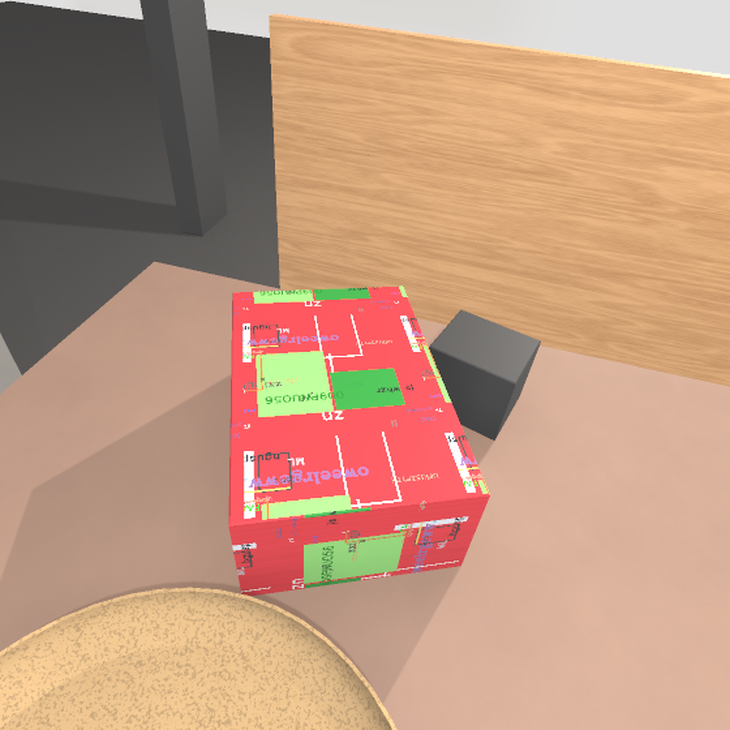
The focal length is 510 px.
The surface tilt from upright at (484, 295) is 0°.
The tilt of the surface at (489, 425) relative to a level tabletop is 90°.
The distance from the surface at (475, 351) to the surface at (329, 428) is 5.2in.
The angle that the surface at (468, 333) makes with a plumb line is 90°.
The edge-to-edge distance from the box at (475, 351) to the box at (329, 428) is 0.3in.
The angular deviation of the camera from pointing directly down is 48°.
